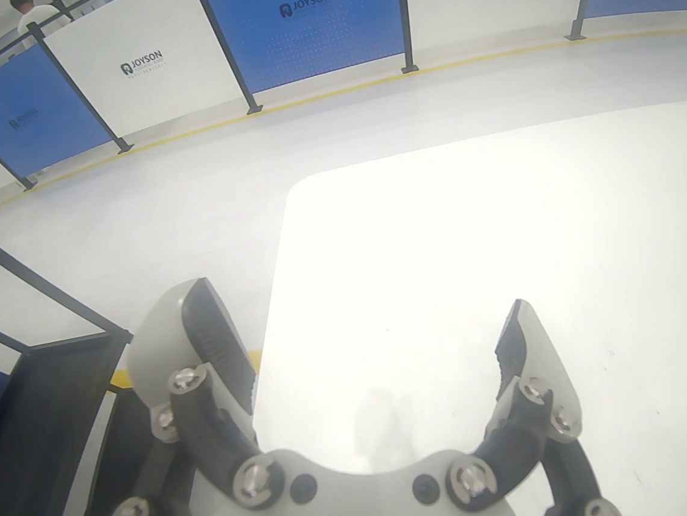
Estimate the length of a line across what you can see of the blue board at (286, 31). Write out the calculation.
Real size ≈ 128.7 cm
Endpoints: (222, 31), (401, 31)
Size in pixels = 401 - 222 = 179 px
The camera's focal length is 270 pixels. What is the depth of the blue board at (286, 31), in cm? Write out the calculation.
Depth = focal length * real size / size in pixels = 270 * 128.7 / 179 = 194.1 cm
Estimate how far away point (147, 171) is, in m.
2.243
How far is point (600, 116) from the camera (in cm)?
40.4
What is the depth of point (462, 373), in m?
0.230
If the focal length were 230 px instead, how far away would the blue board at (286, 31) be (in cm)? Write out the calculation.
Depth = focal length * real size / size in pixels = 230 * 128.7 / 179 = 165.4 cm
